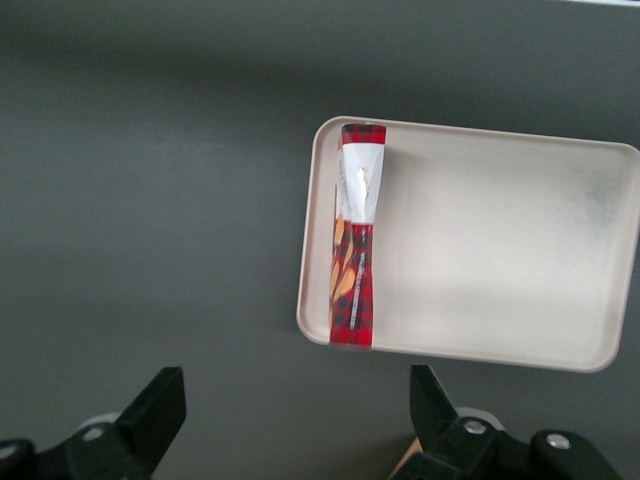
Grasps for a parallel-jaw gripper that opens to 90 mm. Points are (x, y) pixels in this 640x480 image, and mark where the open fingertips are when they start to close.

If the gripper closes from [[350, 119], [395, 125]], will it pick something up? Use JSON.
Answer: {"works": false, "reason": "slips"}

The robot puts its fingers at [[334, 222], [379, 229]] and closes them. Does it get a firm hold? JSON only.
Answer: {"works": true}

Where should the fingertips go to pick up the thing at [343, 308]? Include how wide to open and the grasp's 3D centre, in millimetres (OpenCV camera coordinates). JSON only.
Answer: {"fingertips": [[331, 234], [382, 237]], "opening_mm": 51, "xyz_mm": [33, -10, 385]}

